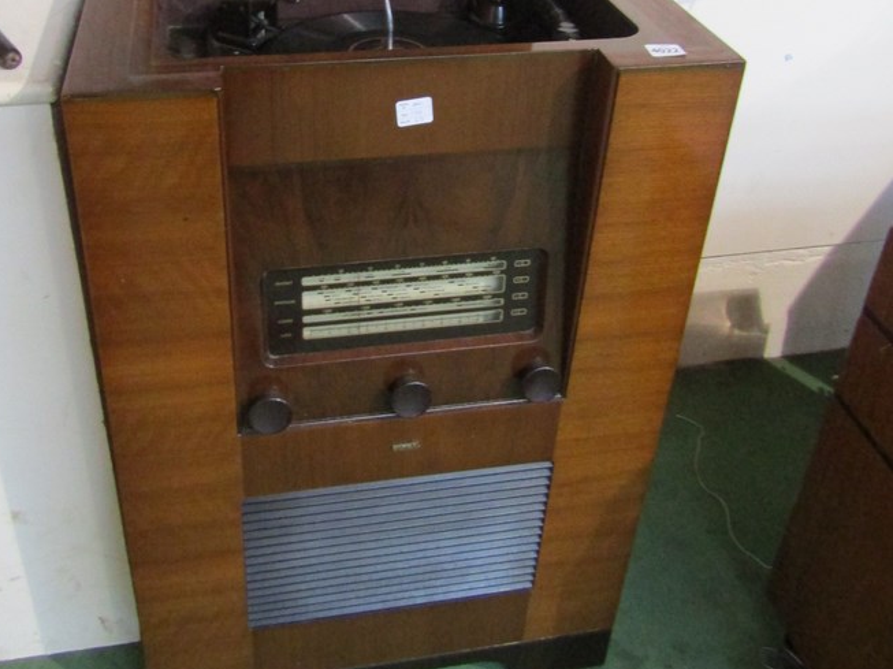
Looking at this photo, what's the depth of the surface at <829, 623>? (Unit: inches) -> 59.6 in
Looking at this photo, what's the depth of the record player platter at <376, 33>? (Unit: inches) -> 55.4 in
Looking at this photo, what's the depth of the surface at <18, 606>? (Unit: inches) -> 60.6 in
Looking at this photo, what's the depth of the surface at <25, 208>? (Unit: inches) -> 50.5 in
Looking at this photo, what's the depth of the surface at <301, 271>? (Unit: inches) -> 49.8 in
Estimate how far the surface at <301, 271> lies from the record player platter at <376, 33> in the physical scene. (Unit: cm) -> 29.2 cm
